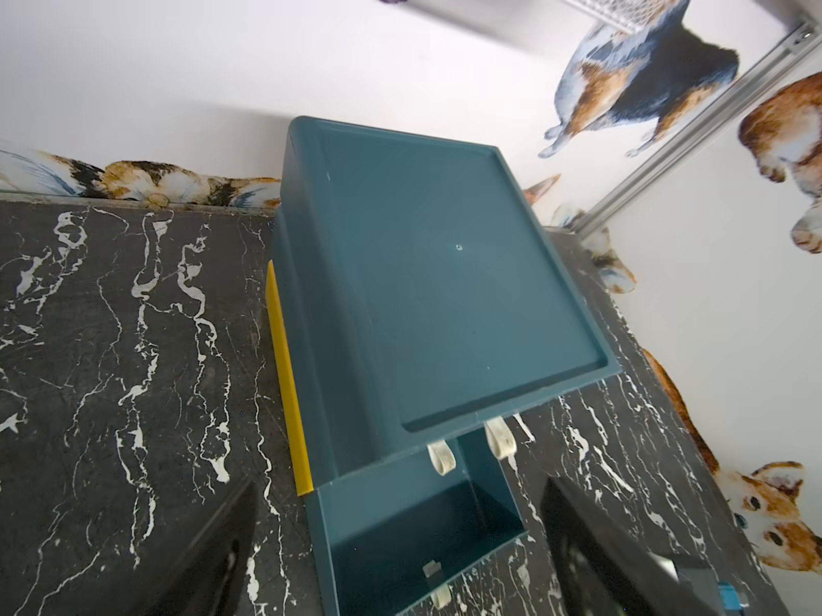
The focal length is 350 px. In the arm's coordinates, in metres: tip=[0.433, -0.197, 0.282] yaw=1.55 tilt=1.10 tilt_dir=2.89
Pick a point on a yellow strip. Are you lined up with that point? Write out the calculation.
Yellow strip: at (295, 420)
Spot straight below the gripper: (276, 528)
Gap right in the picture ≈ -0.006 m, after correcting for the viewing angle (in raw pixels, the point is right of the landing spot)
Gap up in the picture ≈ 0.070 m
Picture right, in the arm's axes = (cos(yaw), sin(yaw)) = (cos(1.55), sin(1.55)) = (0.021, 1.000)
Picture up, in the arm's axes = (-sin(yaw), cos(yaw)) = (-1.000, 0.021)
Move = gap right * picture right + gap up * picture up = -0.006 * (0.021, 1.000) + 0.070 * (-1.000, 0.021) = (-0.070, -0.005) m
Goal = tip + move = (0.433, -0.197) + (-0.070, -0.005) = (0.363, -0.202) m
Distance to move = sqrt((-0.070)^2 + (-0.005)^2) = 0.070 m
Lined up (within 0.02 m)? 0.070 >= 0.02, so no
